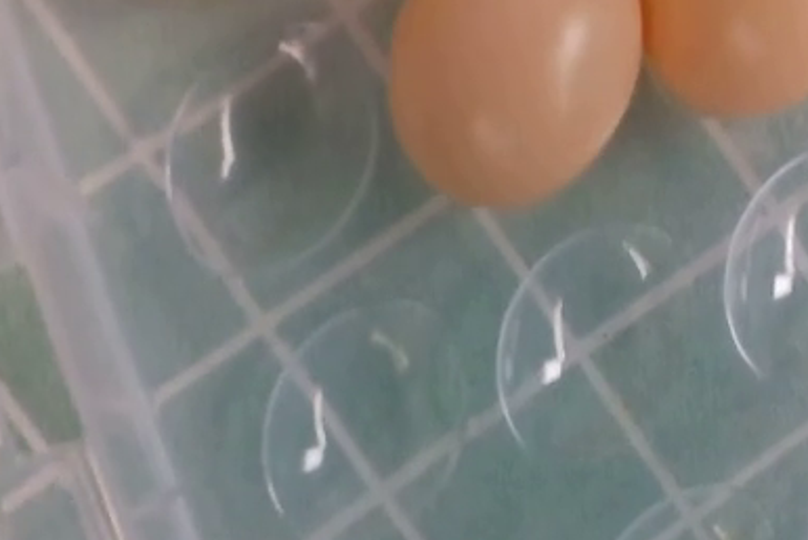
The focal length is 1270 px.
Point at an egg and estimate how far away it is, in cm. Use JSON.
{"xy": [517, 28], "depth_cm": 22.3}
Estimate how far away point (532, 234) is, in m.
0.26
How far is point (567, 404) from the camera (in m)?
0.26
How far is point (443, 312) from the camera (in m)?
0.26
